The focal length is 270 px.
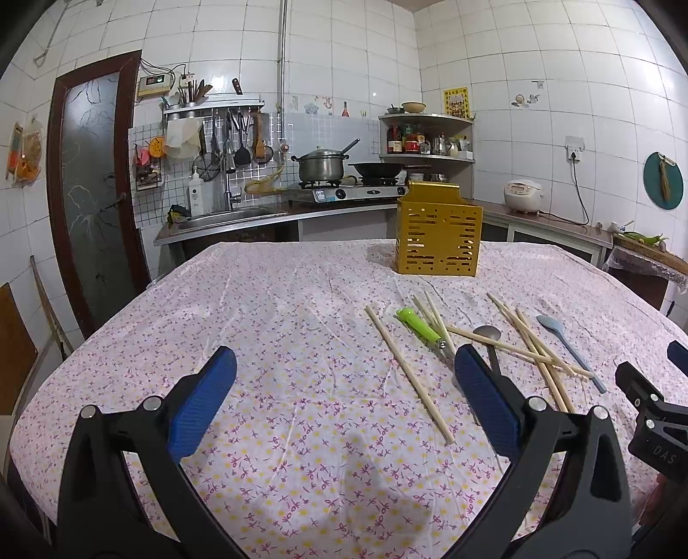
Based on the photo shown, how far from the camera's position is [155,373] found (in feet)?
0.694

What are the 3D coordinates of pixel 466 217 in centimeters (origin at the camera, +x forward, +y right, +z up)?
(42.3, 21.4, 9.9)

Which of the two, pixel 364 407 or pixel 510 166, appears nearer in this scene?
pixel 364 407

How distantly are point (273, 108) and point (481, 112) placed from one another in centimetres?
152.6

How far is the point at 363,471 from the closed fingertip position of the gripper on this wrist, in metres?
0.099

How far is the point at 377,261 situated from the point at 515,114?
71.04 inches

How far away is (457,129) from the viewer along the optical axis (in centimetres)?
176.1

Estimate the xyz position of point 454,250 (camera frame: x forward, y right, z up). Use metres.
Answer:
(0.446, 0.198, 0.042)

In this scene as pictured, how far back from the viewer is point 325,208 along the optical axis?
1.196 meters

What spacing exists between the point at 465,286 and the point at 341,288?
0.680 ft

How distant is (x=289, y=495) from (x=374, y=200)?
1401mm

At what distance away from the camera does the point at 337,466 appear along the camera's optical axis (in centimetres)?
14.6

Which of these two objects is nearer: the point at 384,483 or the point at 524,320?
the point at 384,483

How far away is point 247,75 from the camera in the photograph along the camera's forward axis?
1214mm

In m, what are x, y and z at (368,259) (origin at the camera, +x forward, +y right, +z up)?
(0.527, 0.049, 0.029)

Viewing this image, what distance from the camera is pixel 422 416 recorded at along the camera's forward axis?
18.6 cm

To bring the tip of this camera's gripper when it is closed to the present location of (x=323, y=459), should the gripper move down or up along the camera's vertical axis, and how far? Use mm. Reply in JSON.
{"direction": "down", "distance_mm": 94}

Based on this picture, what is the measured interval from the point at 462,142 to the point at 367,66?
0.960 metres

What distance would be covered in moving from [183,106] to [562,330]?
170.3 centimetres

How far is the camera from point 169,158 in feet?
3.764

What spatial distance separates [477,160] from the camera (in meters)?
1.745

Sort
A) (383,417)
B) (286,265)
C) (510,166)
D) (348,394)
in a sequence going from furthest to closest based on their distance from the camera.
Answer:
(510,166) > (286,265) > (348,394) > (383,417)

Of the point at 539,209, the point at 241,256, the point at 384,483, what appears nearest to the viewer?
the point at 384,483

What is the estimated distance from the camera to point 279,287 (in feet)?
1.359

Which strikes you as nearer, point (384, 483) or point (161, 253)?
point (384, 483)

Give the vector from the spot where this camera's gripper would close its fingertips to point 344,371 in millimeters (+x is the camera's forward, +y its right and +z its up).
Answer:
(112, 1, -58)

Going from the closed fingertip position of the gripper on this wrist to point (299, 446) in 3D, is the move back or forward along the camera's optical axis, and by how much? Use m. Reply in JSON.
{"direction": "forward", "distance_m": 0.030}
